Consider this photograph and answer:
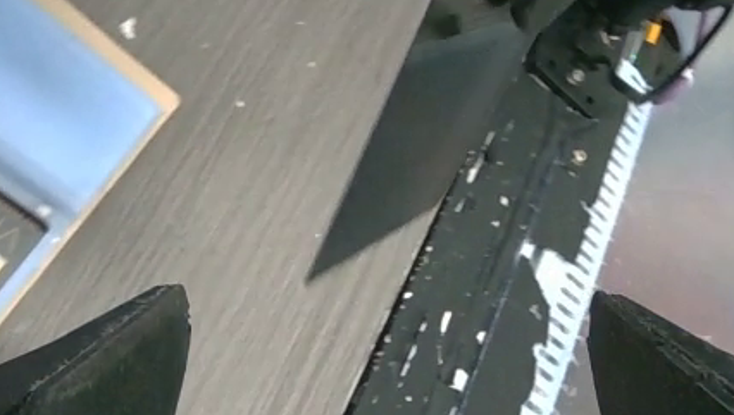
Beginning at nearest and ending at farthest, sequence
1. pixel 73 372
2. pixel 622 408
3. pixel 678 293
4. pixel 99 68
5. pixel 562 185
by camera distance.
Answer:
pixel 73 372
pixel 622 408
pixel 99 68
pixel 562 185
pixel 678 293

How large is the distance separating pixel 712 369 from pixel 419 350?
0.326m

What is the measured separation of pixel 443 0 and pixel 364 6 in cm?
31.9

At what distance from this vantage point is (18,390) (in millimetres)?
91

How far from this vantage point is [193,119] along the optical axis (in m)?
0.368

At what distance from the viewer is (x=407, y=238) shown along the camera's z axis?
1.387 feet

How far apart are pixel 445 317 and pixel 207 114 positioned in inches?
6.88

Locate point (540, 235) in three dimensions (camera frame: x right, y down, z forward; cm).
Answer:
(11.1, 1.8, 47.4)

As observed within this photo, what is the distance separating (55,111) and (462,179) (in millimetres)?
231

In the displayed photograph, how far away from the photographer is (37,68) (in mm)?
322

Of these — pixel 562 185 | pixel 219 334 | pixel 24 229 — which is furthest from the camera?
pixel 562 185

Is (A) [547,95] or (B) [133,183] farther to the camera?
(A) [547,95]

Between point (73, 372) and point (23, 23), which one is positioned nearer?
point (73, 372)

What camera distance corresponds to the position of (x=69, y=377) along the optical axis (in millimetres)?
97

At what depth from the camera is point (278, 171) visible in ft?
1.271

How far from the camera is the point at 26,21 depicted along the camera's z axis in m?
0.322

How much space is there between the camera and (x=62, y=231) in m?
0.322

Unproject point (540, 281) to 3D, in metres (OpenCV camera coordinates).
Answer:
(0.110, 0.047, 0.468)

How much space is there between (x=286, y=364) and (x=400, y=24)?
0.210 metres

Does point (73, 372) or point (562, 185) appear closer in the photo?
point (73, 372)

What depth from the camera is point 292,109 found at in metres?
0.397

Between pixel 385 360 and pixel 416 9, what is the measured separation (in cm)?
21.0

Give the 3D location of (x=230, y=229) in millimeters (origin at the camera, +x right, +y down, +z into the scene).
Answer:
(-67, 11, 369)
